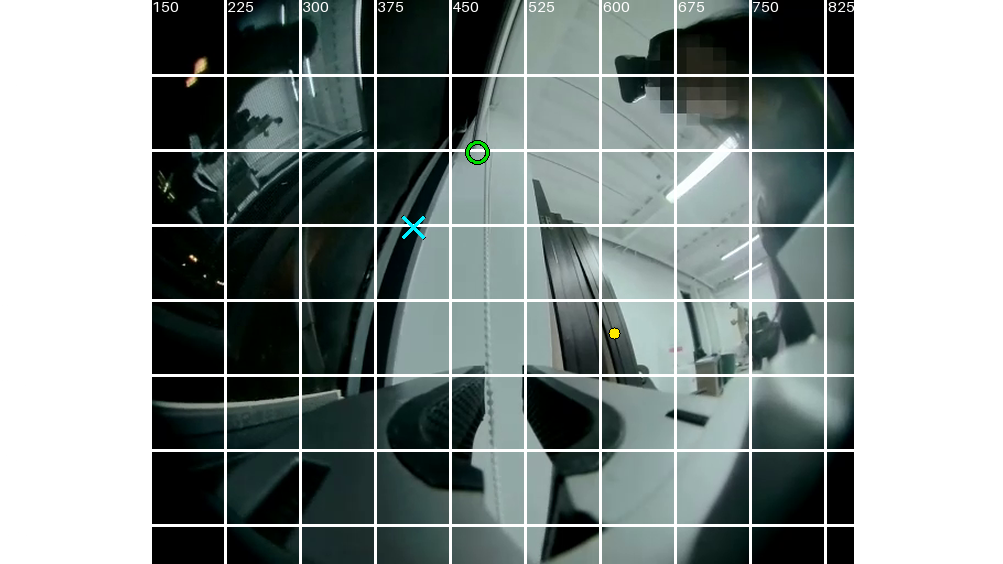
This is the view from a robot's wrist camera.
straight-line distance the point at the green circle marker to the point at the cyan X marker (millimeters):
418
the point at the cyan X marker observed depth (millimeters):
259
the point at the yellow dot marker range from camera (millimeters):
541
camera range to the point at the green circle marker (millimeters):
478
